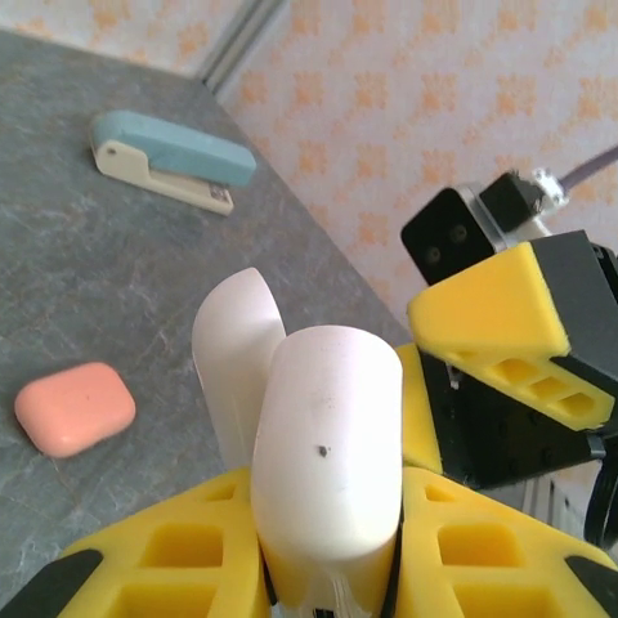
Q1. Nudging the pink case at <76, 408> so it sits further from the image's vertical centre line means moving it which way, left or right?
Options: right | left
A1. left

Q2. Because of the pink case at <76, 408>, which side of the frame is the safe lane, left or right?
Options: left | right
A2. right

